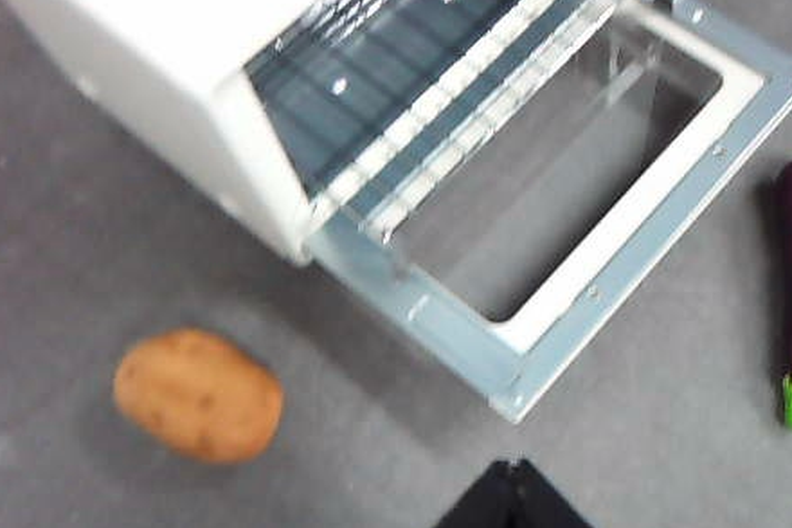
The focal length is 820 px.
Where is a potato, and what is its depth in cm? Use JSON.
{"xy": [200, 399], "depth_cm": 43.2}
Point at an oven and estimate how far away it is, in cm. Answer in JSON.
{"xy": [283, 15], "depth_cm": 32.6}
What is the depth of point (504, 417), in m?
0.484
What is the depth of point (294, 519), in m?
0.464
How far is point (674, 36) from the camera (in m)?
0.549
